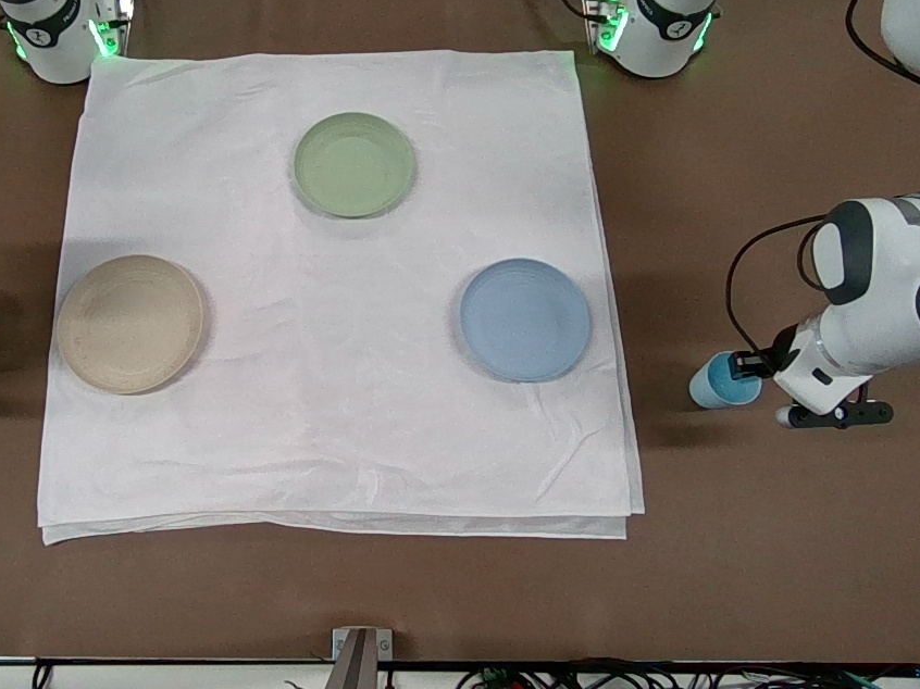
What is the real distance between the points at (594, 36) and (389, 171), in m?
0.468
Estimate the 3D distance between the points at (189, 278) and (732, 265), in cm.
86.6
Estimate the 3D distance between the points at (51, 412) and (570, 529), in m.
0.775
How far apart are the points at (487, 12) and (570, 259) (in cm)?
51.2
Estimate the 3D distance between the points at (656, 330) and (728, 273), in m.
0.159
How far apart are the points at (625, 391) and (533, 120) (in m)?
0.493
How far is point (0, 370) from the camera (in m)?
1.110
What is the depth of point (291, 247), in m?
1.161
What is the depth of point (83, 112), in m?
1.256
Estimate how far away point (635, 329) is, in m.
1.113
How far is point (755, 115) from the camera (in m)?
1.249
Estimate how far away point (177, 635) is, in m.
0.973
